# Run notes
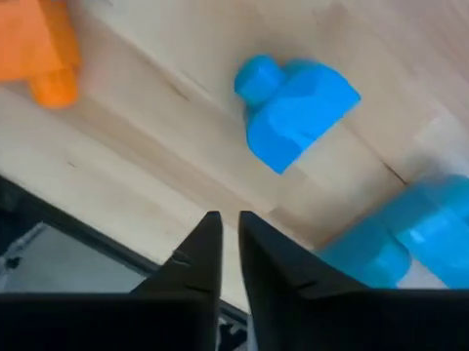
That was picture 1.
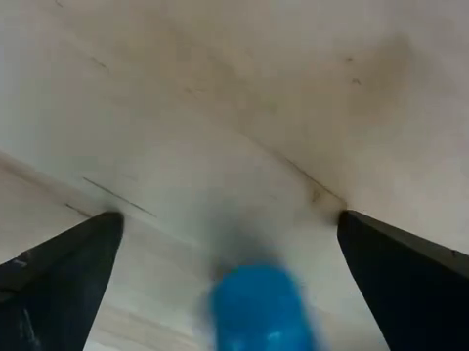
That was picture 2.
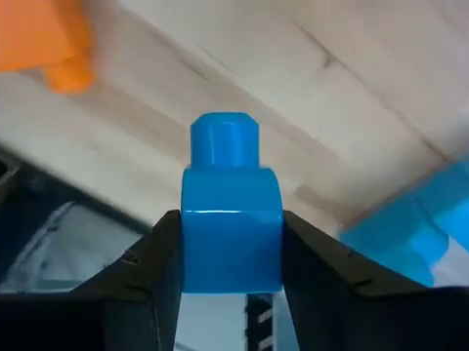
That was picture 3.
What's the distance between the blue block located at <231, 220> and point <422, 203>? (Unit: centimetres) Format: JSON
{"value_cm": 17.7}

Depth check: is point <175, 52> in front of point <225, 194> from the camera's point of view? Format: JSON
{"value": false}

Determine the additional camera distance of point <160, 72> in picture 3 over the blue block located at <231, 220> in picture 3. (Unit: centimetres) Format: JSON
{"value_cm": 9.4}

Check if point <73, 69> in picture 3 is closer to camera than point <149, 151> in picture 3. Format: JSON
{"value": true}

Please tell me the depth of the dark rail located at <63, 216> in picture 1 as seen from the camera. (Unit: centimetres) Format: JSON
{"value_cm": 24.1}

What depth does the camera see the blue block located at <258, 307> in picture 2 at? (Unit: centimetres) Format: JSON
{"value_cm": 11.1}

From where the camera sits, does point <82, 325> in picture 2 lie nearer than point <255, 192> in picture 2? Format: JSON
{"value": true}

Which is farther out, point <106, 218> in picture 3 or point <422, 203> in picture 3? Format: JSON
{"value": "point <106, 218> in picture 3"}

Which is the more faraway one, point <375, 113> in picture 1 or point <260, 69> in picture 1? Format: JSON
{"value": "point <375, 113> in picture 1"}

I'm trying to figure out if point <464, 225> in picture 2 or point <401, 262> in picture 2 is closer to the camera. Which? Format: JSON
{"value": "point <401, 262> in picture 2"}

